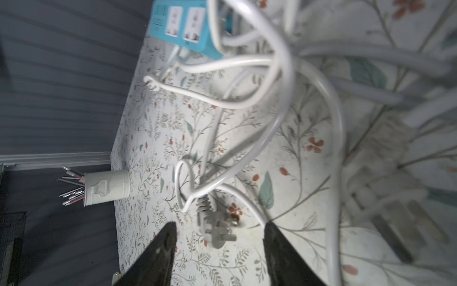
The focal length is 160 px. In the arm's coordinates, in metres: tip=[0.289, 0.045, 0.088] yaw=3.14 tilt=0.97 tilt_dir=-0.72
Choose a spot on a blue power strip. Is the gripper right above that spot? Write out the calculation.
Blue power strip: pixel (178, 17)
Spot straight below the gripper: (222, 231)
Error right in the image ≈ -0.109 m
Error up in the image ≈ 0.214 m
Image right, in the arm's axes = (cos(yaw), sin(yaw)) = (cos(3.14), sin(3.14)) = (-1.000, 0.002)
Image up, in the arm's axes = (-sin(yaw), cos(yaw)) = (-0.002, -1.000)
Move = error right * image right + error up * image up = -0.109 * (-1.000, 0.002) + 0.214 * (-0.002, -1.000) = (0.109, -0.214) m
New position = tip + move = (0.289, 0.045) + (0.109, -0.214) = (0.398, -0.169) m
Length of the move = sqrt(0.109^2 + (-0.214)^2) = 0.240 m
Lined up (within 0.02 m)? 0.240 >= 0.02, so no
